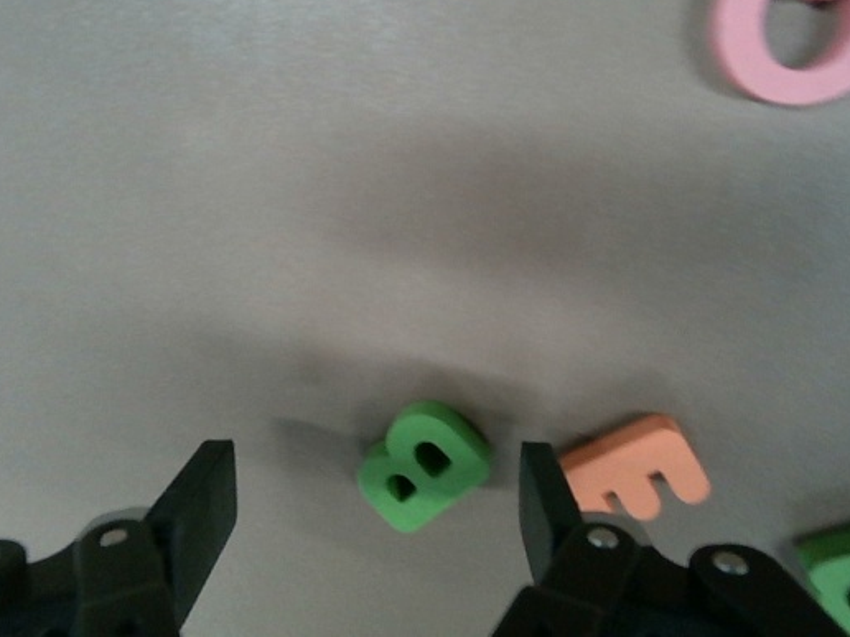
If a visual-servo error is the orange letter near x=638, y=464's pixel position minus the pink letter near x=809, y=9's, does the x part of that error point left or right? left
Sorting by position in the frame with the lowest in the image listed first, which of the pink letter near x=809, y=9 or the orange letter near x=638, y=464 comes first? the orange letter
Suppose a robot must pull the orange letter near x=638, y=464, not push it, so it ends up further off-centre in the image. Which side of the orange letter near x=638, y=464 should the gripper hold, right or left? right
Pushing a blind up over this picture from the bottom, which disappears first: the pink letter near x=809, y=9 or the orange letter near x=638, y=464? the orange letter
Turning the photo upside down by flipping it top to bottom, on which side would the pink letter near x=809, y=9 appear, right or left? right
